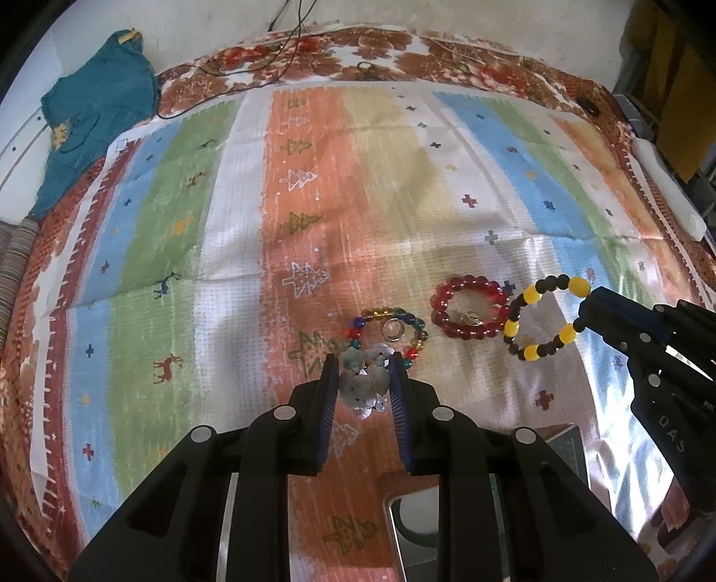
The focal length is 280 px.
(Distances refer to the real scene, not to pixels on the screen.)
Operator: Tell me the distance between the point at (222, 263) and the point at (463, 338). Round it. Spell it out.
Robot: Twenty-three centimetres.
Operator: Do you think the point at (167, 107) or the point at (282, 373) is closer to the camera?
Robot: The point at (282, 373).
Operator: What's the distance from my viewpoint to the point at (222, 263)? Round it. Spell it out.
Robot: Twenty-four centimetres.
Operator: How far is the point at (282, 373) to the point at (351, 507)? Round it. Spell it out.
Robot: Twelve centimetres.
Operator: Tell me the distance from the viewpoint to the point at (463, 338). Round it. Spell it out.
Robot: Twenty-two centimetres.
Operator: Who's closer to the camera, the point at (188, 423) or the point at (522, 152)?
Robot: The point at (188, 423).
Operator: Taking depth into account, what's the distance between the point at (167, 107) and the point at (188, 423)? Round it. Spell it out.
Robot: Sixty-six centimetres.
